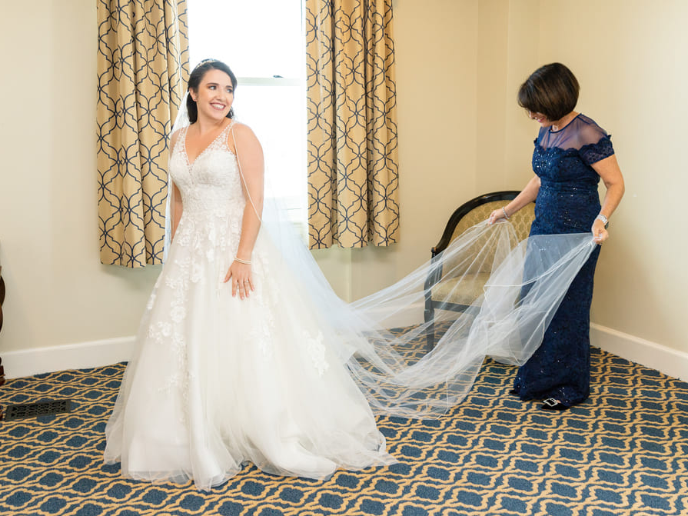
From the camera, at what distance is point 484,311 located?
334cm

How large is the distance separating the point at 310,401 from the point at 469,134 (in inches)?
113

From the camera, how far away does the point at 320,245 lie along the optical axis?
4588 mm

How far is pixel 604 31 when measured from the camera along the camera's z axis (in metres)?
4.19

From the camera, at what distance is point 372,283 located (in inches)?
195

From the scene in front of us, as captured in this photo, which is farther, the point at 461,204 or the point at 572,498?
the point at 461,204

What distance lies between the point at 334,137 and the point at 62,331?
214 cm

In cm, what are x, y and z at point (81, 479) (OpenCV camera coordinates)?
(-108, 91, 277)

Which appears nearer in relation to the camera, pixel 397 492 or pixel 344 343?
pixel 397 492

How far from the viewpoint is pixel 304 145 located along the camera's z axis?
183 inches

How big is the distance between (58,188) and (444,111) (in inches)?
106

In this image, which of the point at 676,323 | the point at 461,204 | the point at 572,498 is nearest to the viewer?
the point at 572,498

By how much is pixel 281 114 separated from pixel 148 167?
1.04m

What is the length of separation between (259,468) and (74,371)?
6.23ft

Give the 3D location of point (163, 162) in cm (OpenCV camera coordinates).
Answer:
(-109, -57, 404)

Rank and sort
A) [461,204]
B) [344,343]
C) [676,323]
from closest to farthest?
1. [344,343]
2. [676,323]
3. [461,204]

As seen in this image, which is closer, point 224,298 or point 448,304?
point 224,298

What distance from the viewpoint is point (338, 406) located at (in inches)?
117

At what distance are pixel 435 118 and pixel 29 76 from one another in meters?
2.70

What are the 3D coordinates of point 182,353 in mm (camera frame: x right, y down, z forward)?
(-666, 394, 2768)

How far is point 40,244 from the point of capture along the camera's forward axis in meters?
4.04

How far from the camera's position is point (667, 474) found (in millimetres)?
2692

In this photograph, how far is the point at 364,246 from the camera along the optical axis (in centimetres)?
477
